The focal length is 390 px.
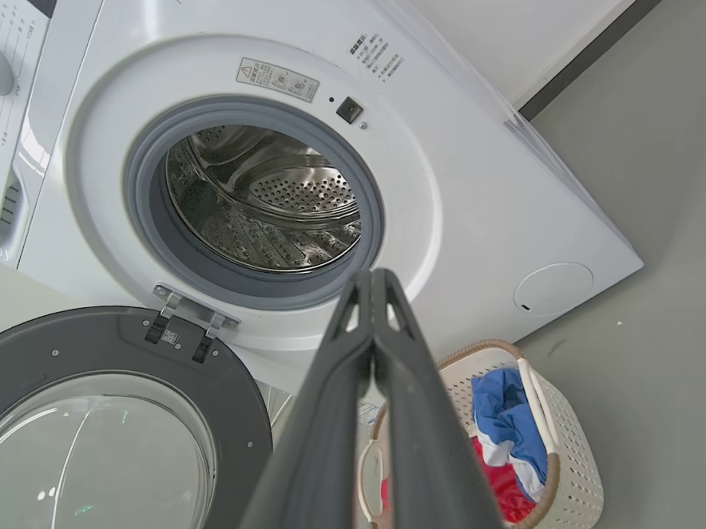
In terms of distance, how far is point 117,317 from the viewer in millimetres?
569

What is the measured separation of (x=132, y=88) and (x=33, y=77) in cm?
10.0

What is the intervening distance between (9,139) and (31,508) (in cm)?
44.4

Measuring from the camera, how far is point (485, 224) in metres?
0.495

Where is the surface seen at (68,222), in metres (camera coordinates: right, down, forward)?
(-0.372, -0.055, 0.519)

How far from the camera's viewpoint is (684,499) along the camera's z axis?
40.2 centimetres

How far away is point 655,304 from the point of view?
0.527 metres

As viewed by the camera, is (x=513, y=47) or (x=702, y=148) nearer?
(x=702, y=148)

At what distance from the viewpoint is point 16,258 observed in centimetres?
56.1

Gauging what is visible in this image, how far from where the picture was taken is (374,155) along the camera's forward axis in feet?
1.503

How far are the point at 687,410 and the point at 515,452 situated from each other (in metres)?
0.205

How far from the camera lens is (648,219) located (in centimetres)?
59.8

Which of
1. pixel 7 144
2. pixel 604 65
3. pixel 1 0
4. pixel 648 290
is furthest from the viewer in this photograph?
pixel 604 65

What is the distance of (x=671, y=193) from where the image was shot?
586 millimetres

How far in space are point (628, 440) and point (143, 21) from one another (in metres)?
0.706

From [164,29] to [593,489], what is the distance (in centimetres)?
65.8

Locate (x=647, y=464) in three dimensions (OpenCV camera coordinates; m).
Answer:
(0.346, 0.237, 0.447)

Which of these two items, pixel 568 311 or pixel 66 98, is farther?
pixel 568 311

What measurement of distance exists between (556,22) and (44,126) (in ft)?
3.150

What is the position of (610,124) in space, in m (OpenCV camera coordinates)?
(0.511, -0.278, 0.758)

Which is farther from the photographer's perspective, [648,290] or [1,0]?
[648,290]

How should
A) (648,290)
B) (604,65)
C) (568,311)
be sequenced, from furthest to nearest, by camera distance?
1. (604,65)
2. (568,311)
3. (648,290)

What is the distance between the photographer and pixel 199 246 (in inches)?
25.12
